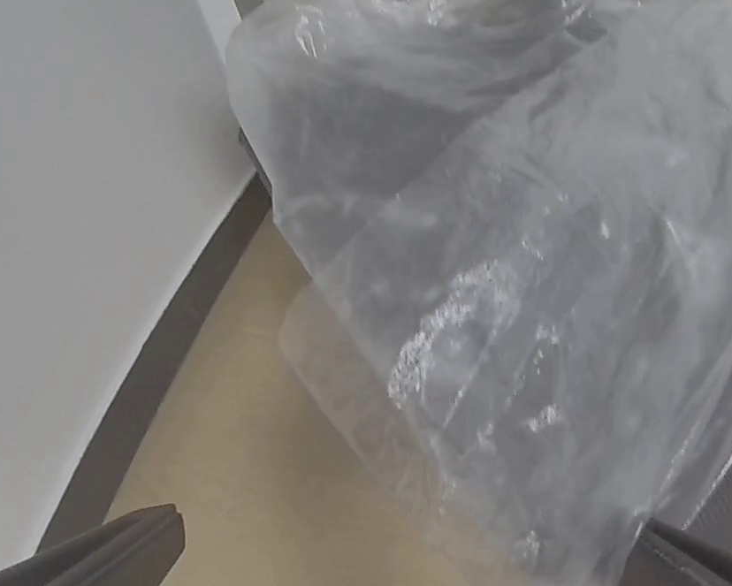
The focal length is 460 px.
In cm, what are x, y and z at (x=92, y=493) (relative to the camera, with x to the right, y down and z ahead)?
(-39.8, 28.9, 57.7)

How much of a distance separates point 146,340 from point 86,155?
294 mm

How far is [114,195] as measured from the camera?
620 mm

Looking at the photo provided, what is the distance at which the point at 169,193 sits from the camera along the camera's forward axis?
0.727 meters

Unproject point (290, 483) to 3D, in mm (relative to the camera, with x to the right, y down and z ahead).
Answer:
(-102, 252, 580)

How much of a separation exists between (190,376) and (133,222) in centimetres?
26.8

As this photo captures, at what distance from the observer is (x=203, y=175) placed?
804mm

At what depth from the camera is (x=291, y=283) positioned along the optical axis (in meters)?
0.827

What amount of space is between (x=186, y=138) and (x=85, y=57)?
0.234 m

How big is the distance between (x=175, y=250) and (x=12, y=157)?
31.9 centimetres

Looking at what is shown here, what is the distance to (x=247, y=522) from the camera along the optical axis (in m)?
0.554

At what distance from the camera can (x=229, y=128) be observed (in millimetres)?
856

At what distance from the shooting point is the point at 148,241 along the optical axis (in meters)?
0.691

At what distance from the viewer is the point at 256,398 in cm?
68.4

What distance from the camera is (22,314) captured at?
1.617 ft

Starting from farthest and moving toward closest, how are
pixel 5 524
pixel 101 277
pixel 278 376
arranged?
pixel 278 376, pixel 101 277, pixel 5 524

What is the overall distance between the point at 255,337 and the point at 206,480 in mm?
250

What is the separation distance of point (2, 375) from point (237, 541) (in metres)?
0.358

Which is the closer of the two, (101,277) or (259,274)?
(101,277)

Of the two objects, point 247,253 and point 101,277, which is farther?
point 247,253

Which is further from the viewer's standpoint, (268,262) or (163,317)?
(268,262)

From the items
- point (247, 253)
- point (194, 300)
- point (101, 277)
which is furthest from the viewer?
point (247, 253)

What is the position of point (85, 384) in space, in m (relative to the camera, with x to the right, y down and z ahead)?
(-0.396, 0.129, 0.584)
